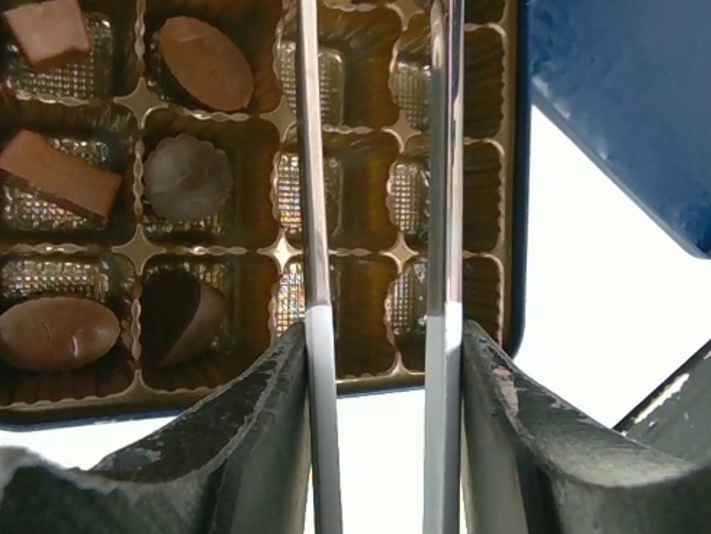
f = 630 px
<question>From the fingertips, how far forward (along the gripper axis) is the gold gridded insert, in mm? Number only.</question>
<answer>69</answer>
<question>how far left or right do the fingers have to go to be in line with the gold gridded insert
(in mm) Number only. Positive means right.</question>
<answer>-82</answer>
